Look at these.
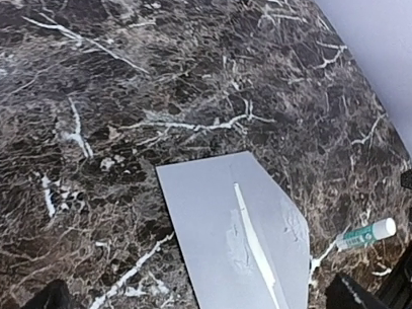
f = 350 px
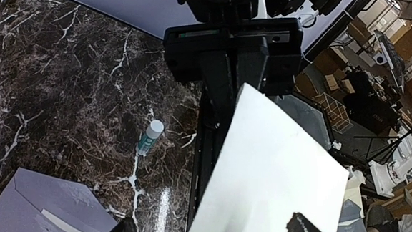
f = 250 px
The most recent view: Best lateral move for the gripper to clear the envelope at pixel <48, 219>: right.
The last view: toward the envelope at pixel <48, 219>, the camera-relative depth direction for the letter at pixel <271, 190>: farther
